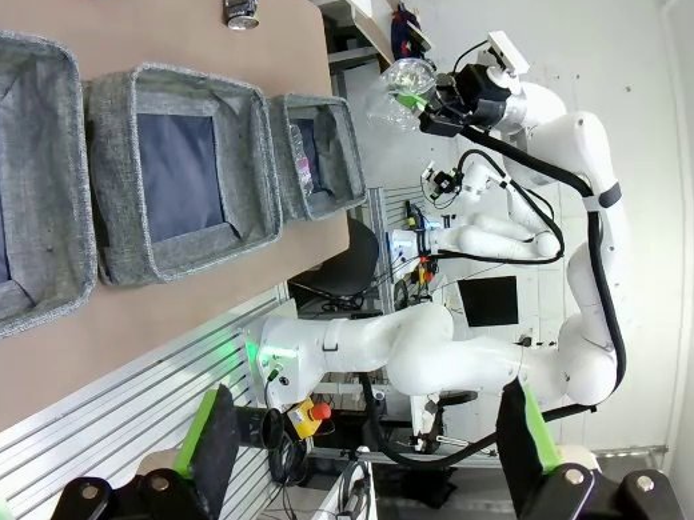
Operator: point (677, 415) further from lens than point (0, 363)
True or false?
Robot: true
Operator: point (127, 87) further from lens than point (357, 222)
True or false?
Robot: false
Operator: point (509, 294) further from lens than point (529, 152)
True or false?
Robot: true
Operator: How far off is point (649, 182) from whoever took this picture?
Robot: 299 cm.
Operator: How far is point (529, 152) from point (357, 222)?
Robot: That's roughly 113 cm.
